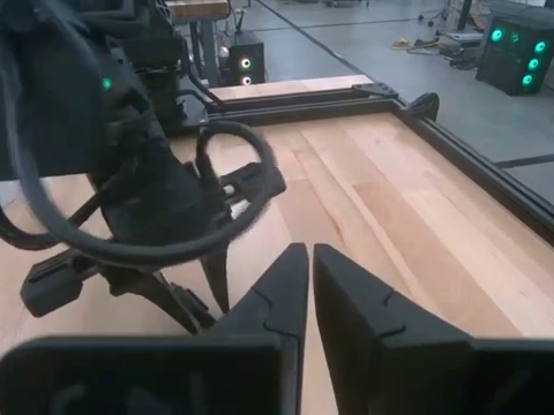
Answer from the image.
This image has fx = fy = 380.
**Is the point at 79,95 set back farther from the camera than the black frame rail at pixel 504,189? (Y/N)**
N

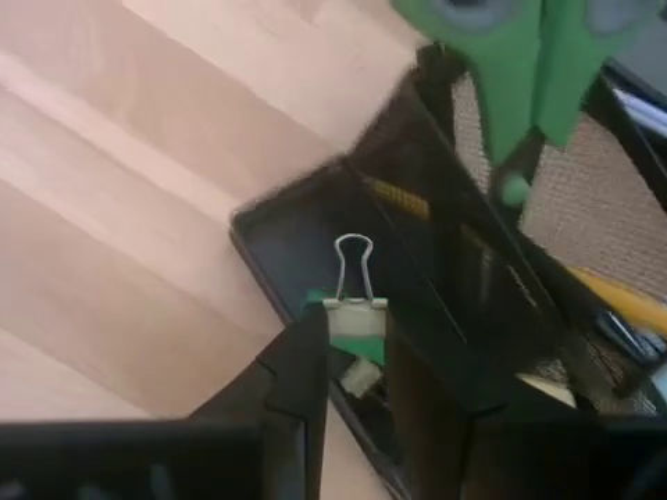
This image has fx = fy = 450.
**Is the point at 149,295 set back farther from the camera than the yellow pencil at pixel 652,320? (Y/N)**
Y

